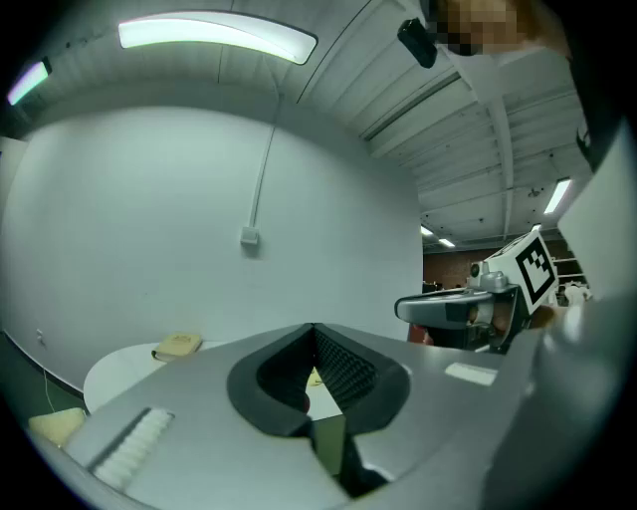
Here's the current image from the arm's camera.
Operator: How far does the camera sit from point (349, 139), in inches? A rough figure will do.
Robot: 49
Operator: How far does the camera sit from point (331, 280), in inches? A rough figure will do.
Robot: 40
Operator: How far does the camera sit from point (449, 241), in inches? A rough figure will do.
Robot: 143
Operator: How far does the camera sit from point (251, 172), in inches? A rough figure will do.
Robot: 32
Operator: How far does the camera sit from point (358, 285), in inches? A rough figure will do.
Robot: 44
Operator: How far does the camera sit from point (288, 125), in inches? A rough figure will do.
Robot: 37
